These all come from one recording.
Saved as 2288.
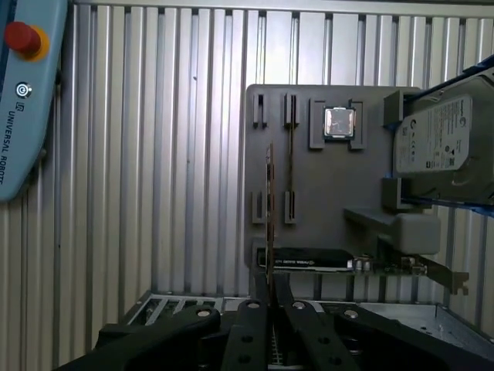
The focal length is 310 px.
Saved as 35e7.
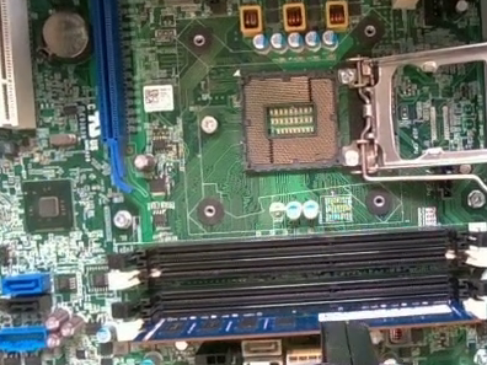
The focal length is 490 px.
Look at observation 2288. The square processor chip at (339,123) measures 3.4 centimeters across.
